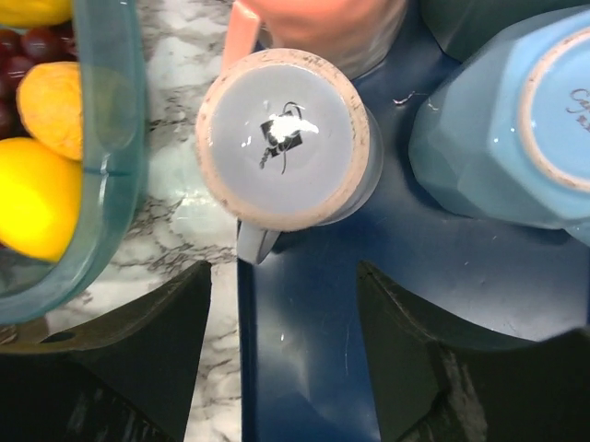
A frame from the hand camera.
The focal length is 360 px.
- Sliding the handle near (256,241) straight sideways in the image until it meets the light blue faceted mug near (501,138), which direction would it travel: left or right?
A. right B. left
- A. right
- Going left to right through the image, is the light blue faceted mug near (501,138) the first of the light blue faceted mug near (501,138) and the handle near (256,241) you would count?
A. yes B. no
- B. no
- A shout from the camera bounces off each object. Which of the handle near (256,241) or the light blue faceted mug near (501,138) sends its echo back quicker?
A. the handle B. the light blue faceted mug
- B. the light blue faceted mug
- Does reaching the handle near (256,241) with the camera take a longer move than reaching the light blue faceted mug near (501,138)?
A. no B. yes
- B. yes
